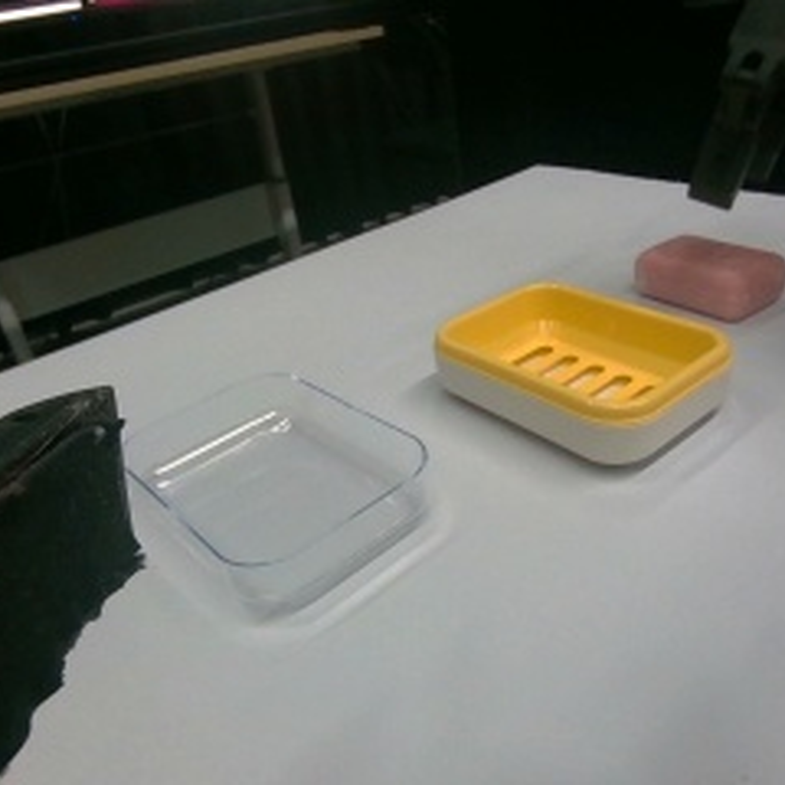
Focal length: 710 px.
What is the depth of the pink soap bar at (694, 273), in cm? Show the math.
Real size ~ 8.5 cm
Edges: (636, 261), (780, 292)
Size in the image = sqrt((780 - 636)**2 + (292 - 261)**2) = 147 px
Depth = focal length * real size / size in the image = 710 * 8.5 / 147 = 41.1 cm
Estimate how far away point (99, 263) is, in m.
1.792
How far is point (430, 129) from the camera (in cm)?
220.6
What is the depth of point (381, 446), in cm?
33.5
